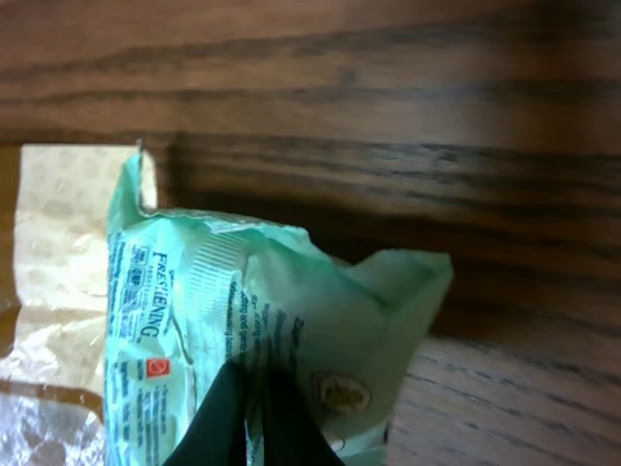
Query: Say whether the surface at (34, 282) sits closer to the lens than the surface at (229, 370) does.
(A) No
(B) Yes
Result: (A) No
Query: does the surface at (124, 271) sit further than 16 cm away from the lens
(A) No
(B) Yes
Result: (A) No
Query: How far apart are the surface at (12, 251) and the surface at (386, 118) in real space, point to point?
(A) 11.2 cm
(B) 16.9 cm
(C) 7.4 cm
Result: (A) 11.2 cm
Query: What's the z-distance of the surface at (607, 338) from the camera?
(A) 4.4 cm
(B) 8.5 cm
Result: (B) 8.5 cm
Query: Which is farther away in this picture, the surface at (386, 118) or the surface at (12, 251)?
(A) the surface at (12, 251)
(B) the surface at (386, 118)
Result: (A) the surface at (12, 251)
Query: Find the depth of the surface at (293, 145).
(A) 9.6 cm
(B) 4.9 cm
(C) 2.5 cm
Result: (A) 9.6 cm
